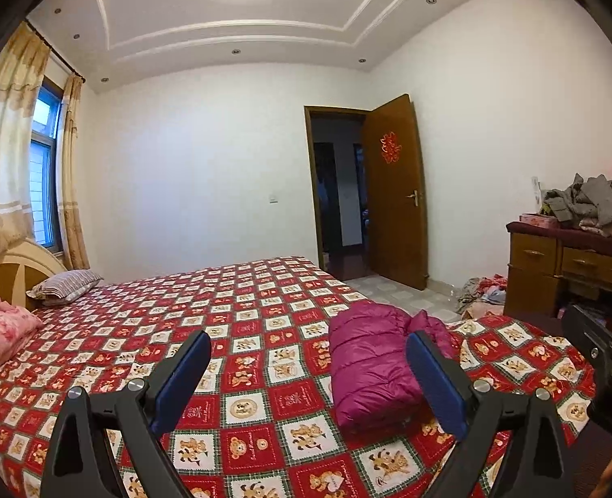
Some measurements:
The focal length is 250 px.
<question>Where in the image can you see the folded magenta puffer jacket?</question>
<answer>(369, 367)</answer>
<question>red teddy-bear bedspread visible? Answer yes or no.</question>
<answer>Yes</answer>
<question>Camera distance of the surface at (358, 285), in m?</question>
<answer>~2.8 m</answer>
